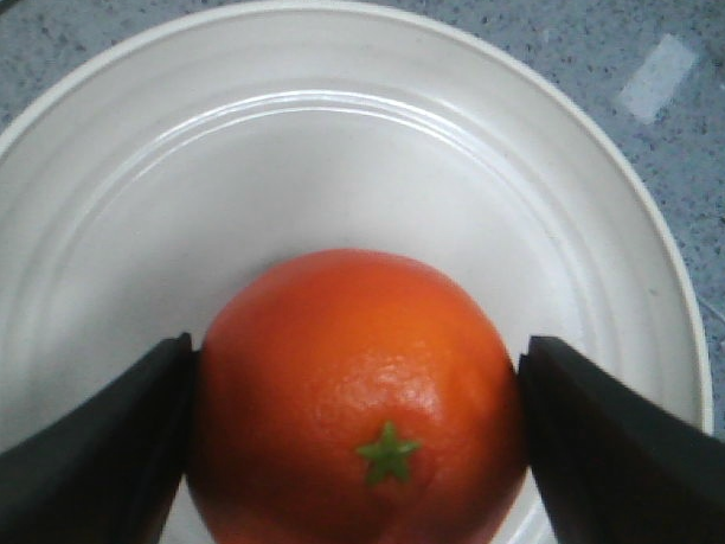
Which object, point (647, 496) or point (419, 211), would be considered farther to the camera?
point (419, 211)

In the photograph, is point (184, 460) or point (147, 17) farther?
point (147, 17)

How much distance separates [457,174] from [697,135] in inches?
3.71

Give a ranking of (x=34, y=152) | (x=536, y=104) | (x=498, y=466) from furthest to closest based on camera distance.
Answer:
(x=536, y=104) > (x=34, y=152) > (x=498, y=466)

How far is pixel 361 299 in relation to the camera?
10.2 cm

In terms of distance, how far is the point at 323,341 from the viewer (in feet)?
0.317

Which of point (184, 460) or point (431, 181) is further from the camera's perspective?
point (431, 181)

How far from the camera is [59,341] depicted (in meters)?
0.155

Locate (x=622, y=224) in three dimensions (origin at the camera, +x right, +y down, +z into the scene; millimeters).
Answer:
(80, -15, 179)

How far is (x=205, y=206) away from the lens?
17.0 centimetres

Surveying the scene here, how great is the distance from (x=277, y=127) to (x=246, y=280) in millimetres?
49

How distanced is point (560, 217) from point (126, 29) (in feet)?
0.484

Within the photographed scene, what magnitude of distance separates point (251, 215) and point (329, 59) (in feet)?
0.169

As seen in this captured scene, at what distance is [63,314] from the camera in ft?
0.514

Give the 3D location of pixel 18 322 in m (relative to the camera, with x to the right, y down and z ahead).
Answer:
(-0.090, 0.013, 0.154)

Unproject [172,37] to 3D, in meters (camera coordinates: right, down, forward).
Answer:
(-0.052, -0.064, 0.156)

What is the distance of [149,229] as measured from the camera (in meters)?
0.165

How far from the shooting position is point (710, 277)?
0.653 ft

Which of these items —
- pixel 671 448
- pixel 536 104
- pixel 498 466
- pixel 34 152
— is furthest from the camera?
pixel 536 104

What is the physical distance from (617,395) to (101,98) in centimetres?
14.3

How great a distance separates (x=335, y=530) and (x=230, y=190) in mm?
109

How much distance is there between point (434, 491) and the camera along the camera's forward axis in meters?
0.092

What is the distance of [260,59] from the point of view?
16.5 centimetres
